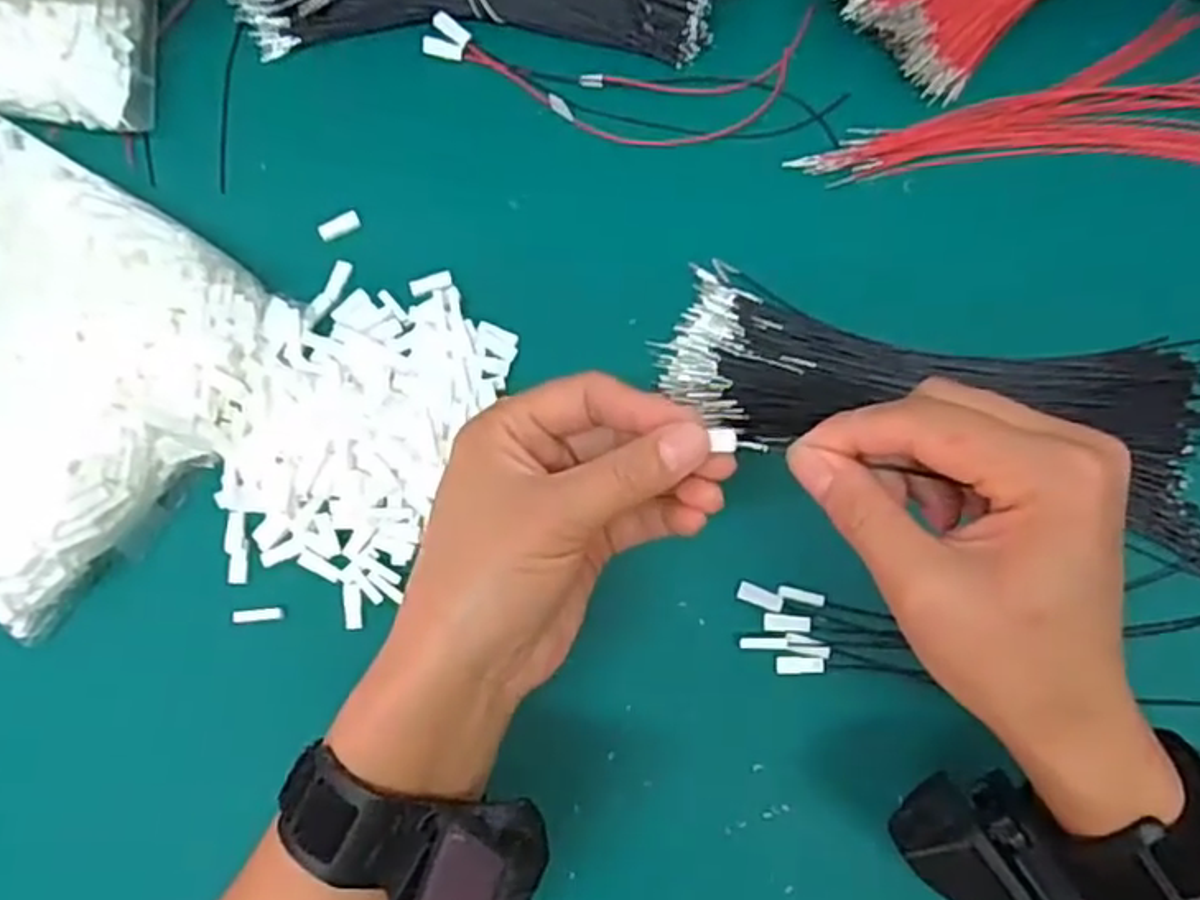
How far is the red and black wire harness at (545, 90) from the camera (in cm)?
45.7
